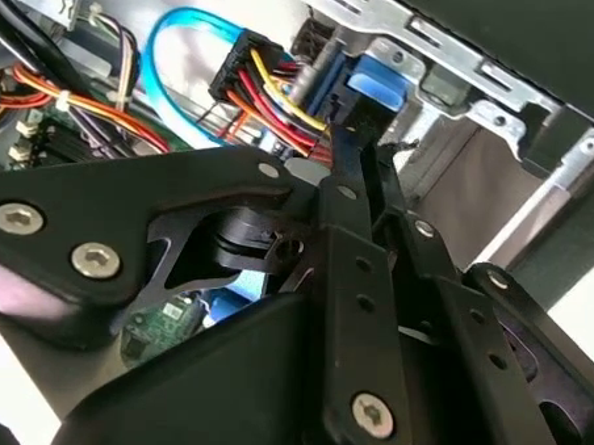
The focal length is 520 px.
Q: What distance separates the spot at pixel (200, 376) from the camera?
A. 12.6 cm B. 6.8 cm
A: B
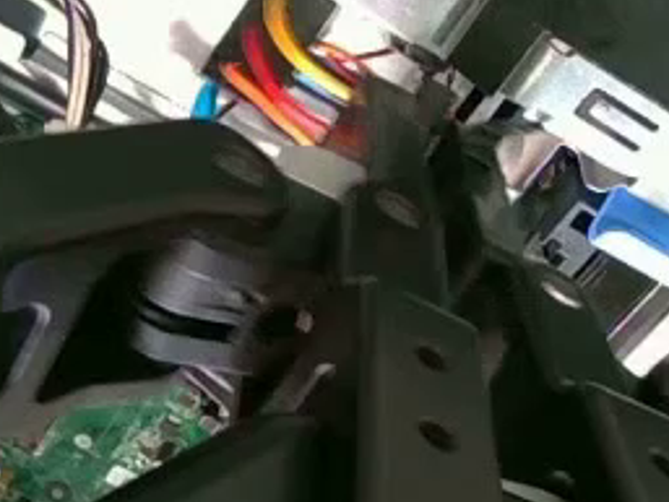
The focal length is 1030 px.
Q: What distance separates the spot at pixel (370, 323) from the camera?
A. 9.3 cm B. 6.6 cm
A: A
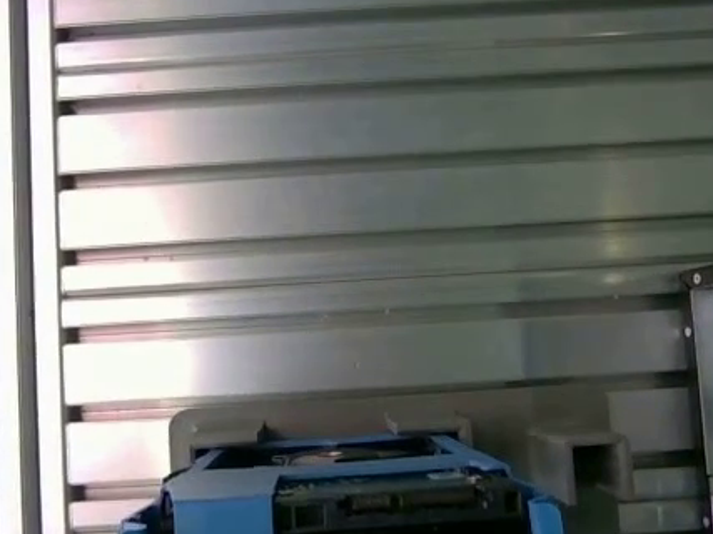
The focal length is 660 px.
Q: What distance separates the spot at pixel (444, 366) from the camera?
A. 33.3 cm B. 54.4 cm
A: A
